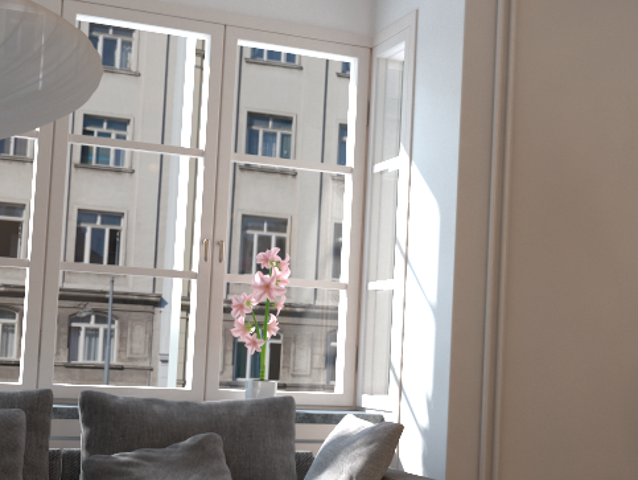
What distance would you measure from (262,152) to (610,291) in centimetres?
5163

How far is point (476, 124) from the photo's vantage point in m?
4.52

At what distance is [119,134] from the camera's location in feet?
192

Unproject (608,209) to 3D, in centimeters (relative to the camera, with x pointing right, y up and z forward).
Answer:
(118, 12, 469)

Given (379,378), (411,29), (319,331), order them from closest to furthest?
1. (411,29)
2. (379,378)
3. (319,331)

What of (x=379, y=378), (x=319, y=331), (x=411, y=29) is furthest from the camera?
(x=319, y=331)

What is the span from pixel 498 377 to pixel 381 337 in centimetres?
2553

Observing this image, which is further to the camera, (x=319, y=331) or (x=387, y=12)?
(x=319, y=331)

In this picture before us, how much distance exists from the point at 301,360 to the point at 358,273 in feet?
162

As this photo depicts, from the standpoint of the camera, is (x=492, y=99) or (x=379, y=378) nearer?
(x=492, y=99)

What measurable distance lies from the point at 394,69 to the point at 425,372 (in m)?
26.4

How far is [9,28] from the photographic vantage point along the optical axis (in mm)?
2094

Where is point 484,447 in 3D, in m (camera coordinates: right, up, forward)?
(0.63, -0.79, 4.38)

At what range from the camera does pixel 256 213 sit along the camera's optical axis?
5563cm

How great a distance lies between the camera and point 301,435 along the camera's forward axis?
4.84 metres

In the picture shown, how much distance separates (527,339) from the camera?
14.8ft

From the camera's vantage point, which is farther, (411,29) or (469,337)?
(411,29)

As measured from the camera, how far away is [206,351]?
5.07m

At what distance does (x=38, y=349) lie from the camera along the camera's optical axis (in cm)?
483

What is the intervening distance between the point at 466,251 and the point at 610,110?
90 centimetres

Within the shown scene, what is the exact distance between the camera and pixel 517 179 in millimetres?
4561

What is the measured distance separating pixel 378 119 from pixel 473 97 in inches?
548

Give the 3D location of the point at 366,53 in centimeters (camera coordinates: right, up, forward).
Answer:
(22, 86, 542)
